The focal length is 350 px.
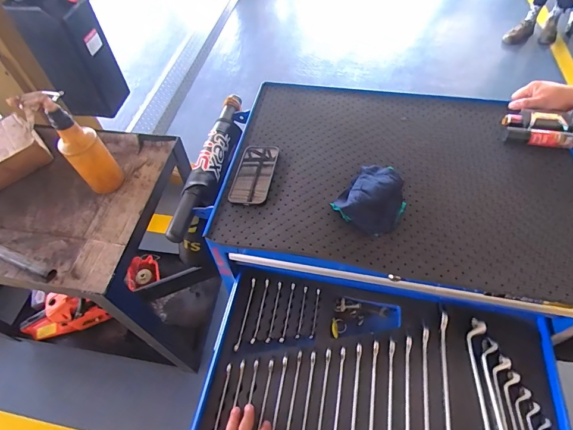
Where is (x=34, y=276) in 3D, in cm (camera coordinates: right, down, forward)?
(-54.4, 13.2, 76.0)

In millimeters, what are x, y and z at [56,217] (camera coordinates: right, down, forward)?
(-574, 4, 873)

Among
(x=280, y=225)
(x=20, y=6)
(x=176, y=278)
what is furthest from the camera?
(x=176, y=278)

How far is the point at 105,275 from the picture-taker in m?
0.770

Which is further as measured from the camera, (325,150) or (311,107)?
(311,107)

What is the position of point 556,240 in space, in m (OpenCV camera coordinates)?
(0.453, 0.041, 0.610)

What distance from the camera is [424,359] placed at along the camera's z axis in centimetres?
65.4

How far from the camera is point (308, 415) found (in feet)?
2.037

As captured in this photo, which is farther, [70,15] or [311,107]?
[70,15]

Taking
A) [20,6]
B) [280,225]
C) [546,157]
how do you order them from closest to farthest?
[280,225] → [546,157] → [20,6]

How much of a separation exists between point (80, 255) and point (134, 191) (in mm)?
202

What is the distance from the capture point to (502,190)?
67.2 centimetres

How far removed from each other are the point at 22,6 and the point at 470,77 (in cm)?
239.3

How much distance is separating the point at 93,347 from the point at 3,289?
0.473m

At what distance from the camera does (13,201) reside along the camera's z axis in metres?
0.951

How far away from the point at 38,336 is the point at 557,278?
5.770 ft

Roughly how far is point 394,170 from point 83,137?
2.253ft

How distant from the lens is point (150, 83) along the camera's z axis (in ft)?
8.270

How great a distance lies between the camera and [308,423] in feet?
2.015

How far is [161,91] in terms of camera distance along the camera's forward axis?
2395 mm

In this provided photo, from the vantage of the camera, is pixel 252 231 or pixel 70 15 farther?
pixel 70 15

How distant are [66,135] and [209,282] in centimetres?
94.0

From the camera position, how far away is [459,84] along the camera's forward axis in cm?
225.8
